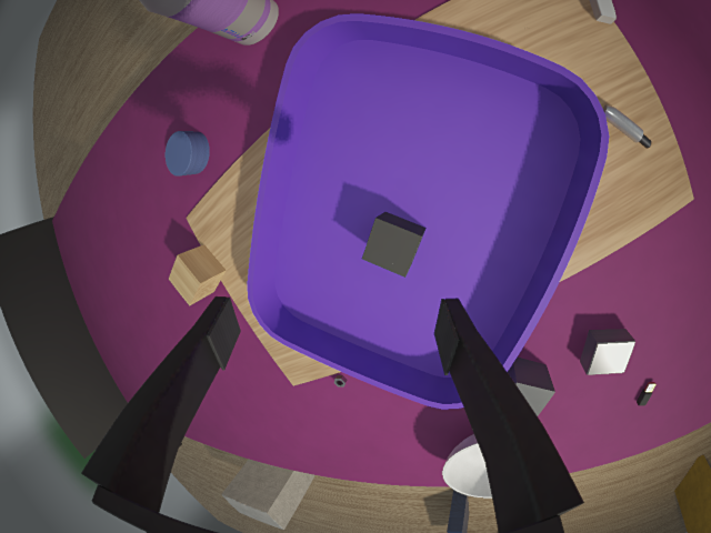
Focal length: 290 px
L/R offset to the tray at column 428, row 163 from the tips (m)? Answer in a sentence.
Lining my fingers up with the tray at column 428, row 163 takes a sideways move of 0.065 metres right.
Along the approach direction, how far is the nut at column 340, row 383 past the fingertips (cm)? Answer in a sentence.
Only counting the approach direction, the nut at column 340, row 383 is forward of the fingertip plane by 12.0 centimetres.
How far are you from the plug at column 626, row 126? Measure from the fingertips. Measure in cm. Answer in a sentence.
Measured at the fingertips, my distance to the plug at column 626, row 126 is 26.0 centimetres.
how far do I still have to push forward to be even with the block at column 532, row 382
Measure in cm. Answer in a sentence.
The remaining forward travel before the fingers are even with the block at column 532, row 382 is 4.5 centimetres.
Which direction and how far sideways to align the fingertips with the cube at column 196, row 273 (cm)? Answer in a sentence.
The off-center distance of the cube at column 196, row 273 from the gripper centerline is 17.1 centimetres left.
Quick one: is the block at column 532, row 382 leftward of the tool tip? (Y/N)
N
